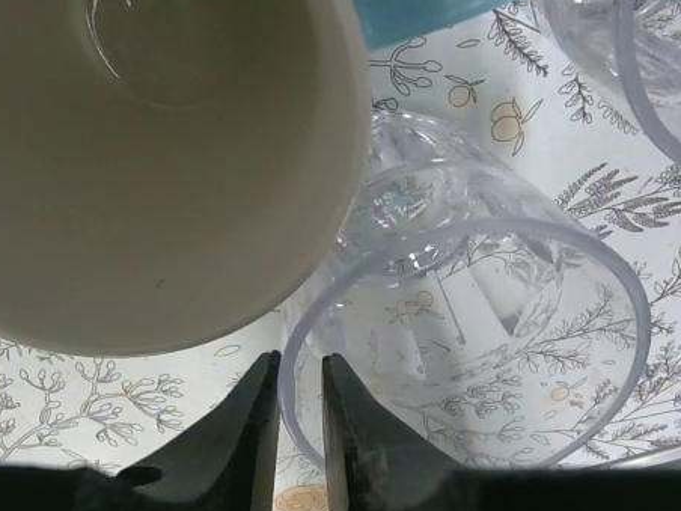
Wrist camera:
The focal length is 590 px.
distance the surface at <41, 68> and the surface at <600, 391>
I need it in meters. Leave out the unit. 0.249
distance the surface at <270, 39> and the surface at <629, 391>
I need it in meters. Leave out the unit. 0.217
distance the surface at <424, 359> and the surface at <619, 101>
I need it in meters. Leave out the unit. 0.115
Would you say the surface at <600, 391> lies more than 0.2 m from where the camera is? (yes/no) Yes.
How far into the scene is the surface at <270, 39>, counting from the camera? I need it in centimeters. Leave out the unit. 16.8
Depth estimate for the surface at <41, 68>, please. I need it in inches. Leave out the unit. 5.5
